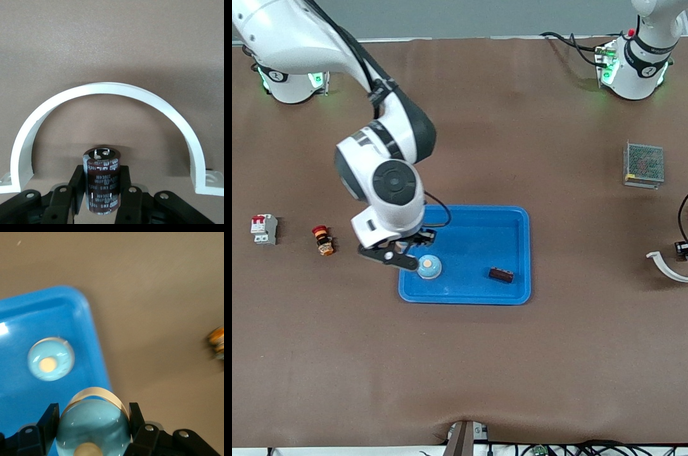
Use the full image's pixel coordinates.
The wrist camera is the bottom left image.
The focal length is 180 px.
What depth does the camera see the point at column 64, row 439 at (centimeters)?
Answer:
12.6 centimeters
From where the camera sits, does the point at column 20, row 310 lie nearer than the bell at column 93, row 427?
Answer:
no
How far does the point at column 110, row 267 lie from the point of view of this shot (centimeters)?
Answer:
27.0 centimeters
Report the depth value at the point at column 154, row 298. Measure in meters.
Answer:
0.289 meters
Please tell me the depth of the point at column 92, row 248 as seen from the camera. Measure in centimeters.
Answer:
26.2 centimeters
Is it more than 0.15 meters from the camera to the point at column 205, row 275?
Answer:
yes
